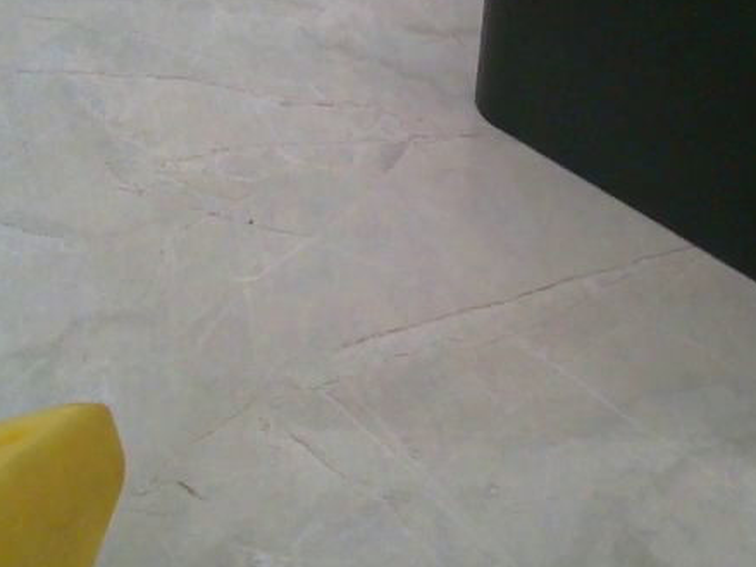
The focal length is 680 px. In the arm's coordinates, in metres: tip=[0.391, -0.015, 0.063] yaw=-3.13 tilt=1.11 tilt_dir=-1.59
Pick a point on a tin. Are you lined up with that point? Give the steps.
Tin: pixel (739, 97)
Where the gripper would land if lowered vertically: (444, 512)
Gap right in the picture ≈ 0.054 m
Gap up in the picture ≈ 0.062 m
Picture right, in the arm's axes = (cos(yaw), sin(yaw)) = (cos(-3.13), sin(-3.13)) = (-1.000, -0.012)
Picture up, in the arm's axes = (-sin(yaw), cos(yaw)) = (0.012, -1.000)
Move = gap right · picture right + gap up · picture up = 0.054 · (-1.000, -0.012) + 0.062 · (0.012, -1.000) = (-0.053, -0.063) m
Goal = tip + move = (0.391, -0.015) + (-0.053, -0.063) = (0.338, -0.078) m
Distance to move = √((-0.053)² + (-0.063)²) = 0.082 m
Lined up (within 0.02 m)? 0.082 ≥ 0.02, so no
